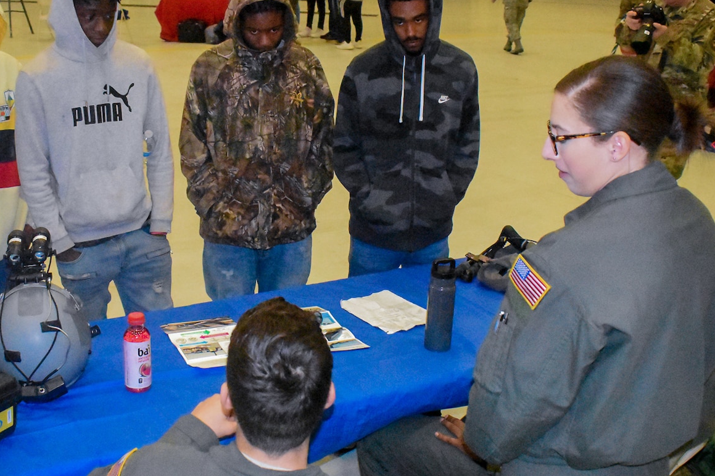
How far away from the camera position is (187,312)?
266 centimetres

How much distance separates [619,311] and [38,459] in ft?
4.08

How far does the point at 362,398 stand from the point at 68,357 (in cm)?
73

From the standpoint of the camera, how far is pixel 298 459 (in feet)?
4.75

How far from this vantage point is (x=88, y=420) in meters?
2.03

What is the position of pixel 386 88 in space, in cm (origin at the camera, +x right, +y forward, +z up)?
(10, 318, 54)

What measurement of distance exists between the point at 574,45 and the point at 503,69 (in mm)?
3088

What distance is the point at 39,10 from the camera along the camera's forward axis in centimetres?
1545

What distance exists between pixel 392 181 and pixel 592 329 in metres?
1.68

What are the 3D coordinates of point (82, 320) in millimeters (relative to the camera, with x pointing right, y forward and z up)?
(-685, 2162, -207)

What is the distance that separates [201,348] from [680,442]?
1245mm

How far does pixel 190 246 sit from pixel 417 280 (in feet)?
8.10

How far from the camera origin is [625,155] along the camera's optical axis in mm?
1701

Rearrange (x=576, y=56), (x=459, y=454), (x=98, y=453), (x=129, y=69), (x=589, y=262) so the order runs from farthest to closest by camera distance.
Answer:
(x=576, y=56)
(x=129, y=69)
(x=459, y=454)
(x=98, y=453)
(x=589, y=262)

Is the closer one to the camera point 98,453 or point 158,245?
point 98,453

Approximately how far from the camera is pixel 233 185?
309 cm

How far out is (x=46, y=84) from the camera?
278 cm

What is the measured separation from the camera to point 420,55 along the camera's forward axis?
3193 mm

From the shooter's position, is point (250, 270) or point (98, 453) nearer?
point (98, 453)

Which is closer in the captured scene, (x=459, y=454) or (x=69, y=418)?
(x=69, y=418)

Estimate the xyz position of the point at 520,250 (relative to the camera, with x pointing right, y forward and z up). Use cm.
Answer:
(56, 304, -4)

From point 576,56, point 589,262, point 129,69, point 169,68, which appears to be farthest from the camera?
point 576,56

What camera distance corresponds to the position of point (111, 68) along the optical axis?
9.53 ft
